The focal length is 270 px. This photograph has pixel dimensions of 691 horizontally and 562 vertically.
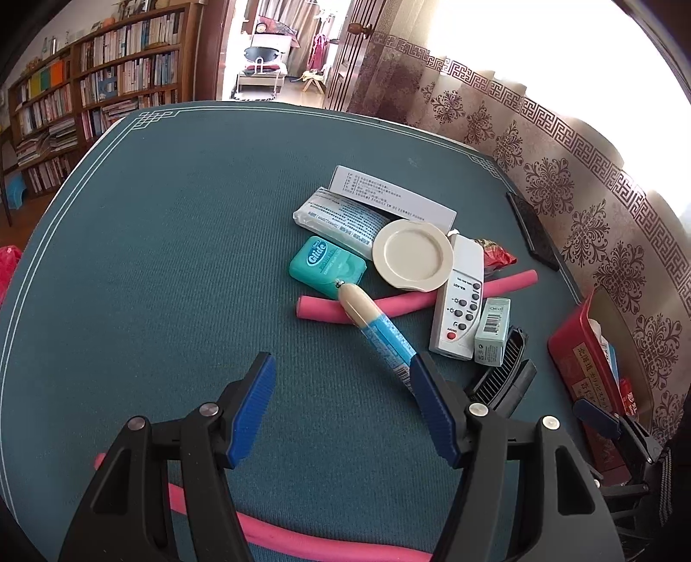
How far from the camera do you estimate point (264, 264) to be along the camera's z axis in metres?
0.192

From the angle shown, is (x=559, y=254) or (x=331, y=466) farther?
(x=559, y=254)

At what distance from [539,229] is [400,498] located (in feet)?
1.479

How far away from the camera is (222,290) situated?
172 millimetres

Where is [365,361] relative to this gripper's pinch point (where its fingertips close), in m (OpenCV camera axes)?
(0.016, 0.013, 0.041)

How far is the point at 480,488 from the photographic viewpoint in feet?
0.138

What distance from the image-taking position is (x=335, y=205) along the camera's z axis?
222 millimetres

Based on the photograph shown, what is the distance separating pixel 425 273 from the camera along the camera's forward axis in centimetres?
19.7

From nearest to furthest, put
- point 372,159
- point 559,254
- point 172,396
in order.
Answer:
point 172,396 → point 372,159 → point 559,254

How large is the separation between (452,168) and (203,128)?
39.6 centimetres

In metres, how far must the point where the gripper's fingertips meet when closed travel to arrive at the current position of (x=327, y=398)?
0.039

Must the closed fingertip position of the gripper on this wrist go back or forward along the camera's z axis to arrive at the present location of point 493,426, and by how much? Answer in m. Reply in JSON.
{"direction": "back", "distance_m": 0.068}

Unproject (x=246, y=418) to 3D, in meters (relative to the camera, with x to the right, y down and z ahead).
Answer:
(-0.031, 0.043, 0.076)

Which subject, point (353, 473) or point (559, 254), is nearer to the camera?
point (353, 473)

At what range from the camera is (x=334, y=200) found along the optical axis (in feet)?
0.743

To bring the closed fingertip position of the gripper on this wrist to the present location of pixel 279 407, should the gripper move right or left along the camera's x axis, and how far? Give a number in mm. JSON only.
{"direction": "left", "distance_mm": 36}

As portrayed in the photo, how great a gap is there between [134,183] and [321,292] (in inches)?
9.37

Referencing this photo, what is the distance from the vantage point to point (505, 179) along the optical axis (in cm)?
45.5

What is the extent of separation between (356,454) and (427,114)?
0.783m

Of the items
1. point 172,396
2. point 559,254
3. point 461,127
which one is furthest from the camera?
point 461,127

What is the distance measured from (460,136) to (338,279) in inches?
27.06

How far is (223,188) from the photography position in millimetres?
227

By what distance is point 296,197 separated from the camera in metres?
0.242

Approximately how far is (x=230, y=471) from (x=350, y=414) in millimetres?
80

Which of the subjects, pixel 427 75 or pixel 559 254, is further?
pixel 427 75

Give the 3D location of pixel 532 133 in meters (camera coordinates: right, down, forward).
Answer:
(0.398, -0.325, 0.373)

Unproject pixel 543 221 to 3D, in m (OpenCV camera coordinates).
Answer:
(0.431, -0.144, 0.431)
